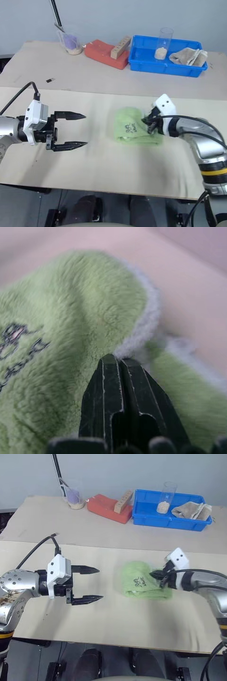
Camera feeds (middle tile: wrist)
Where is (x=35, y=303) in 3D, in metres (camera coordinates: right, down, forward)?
(-0.048, -0.023, 0.113)

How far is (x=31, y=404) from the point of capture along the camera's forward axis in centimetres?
8.1

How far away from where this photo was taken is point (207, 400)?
93 millimetres

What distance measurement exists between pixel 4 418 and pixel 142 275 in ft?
0.351

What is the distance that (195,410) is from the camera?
3.60 inches

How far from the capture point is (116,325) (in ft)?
0.345

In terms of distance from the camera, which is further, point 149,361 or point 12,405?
point 149,361

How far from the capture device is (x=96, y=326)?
0.349 feet

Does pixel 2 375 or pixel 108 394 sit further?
pixel 2 375

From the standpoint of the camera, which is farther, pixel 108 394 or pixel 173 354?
pixel 173 354

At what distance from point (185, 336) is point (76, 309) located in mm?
97

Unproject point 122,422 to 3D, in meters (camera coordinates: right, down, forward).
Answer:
(0.003, 0.027, 0.061)

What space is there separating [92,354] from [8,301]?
6.6 centimetres

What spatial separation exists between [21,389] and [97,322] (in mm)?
52

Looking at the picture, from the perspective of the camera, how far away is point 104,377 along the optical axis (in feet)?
0.237

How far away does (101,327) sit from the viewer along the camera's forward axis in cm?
10.6

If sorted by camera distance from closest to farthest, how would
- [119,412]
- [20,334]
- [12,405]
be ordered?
[119,412] → [12,405] → [20,334]

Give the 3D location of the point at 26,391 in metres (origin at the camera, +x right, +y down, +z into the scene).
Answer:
(-0.040, 0.023, 0.083)

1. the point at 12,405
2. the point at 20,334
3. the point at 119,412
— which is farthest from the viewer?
the point at 20,334

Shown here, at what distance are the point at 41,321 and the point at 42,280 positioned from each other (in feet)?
0.097

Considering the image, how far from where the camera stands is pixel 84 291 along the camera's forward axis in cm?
11.4

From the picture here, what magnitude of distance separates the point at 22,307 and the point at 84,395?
0.246 feet

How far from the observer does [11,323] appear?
0.108 meters
